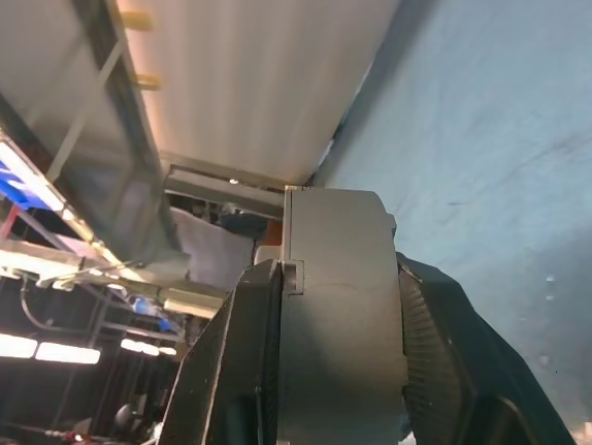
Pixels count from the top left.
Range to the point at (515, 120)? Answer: ~21.4 centimetres
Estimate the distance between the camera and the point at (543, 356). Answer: ~15.7 centimetres
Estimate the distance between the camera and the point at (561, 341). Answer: ~15.0 centimetres
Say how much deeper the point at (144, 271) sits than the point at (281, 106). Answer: ~16.4 centimetres
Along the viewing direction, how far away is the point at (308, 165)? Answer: ~102.6 centimetres
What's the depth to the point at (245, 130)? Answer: ~94.2 centimetres
